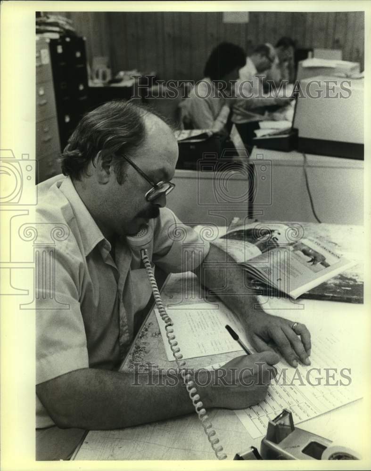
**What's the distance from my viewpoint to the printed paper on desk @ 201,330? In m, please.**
1.37 metres

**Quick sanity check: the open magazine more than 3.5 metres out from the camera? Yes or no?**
No

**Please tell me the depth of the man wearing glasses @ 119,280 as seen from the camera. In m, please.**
1.39 metres

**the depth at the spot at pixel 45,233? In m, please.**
1.31 metres

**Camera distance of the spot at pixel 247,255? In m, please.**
1.50 metres

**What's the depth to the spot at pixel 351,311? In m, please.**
1.40 metres

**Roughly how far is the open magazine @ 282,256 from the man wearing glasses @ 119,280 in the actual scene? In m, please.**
0.36 metres

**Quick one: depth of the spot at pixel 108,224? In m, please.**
1.34 metres

